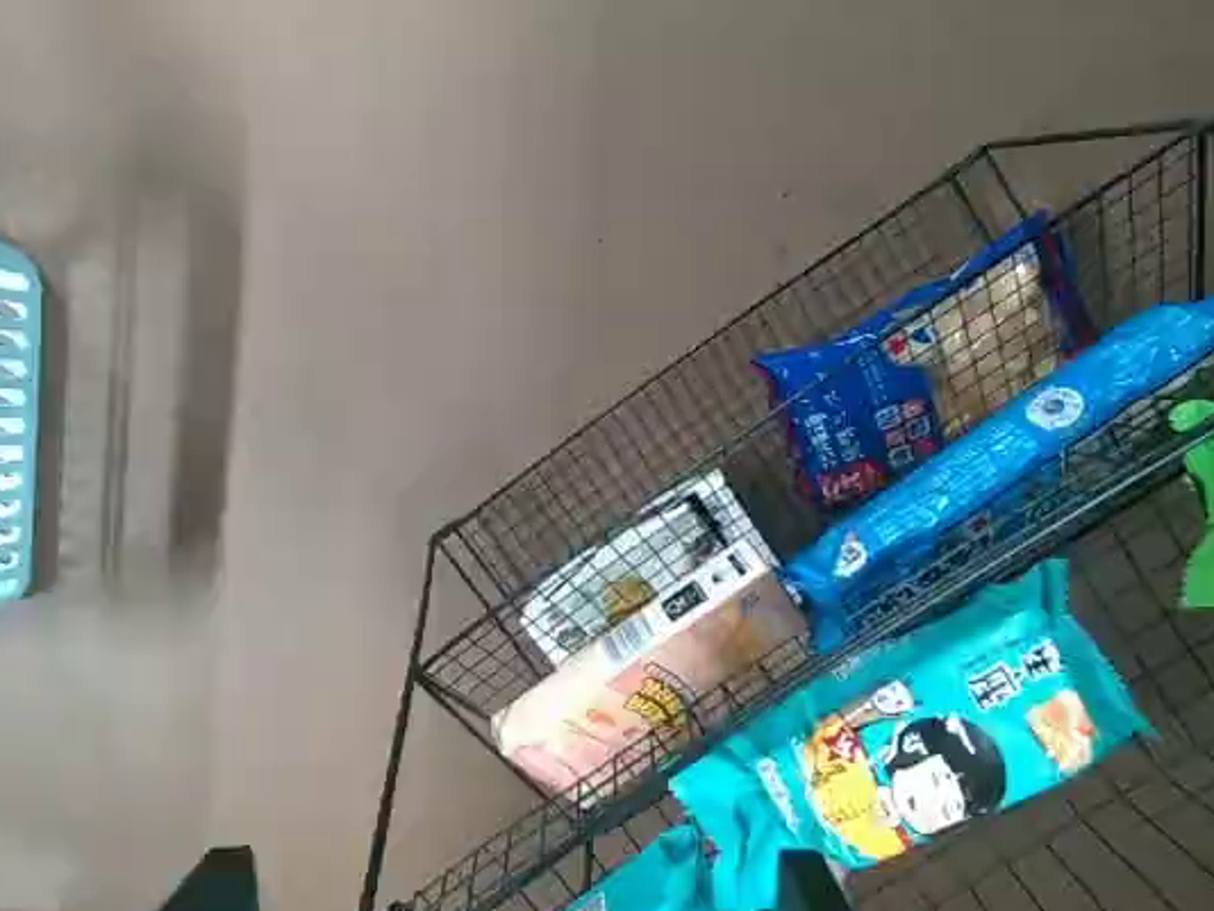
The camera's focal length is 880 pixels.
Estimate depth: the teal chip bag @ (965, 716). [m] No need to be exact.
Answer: I'd estimate 0.22m.
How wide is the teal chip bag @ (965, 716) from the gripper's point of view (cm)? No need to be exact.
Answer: About 5cm across.
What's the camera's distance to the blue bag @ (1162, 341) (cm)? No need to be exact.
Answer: It's about 37cm away.
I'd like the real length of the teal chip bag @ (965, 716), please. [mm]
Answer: It's 111mm long.
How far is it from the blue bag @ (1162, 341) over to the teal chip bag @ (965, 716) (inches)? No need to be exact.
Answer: They're about 10in apart.
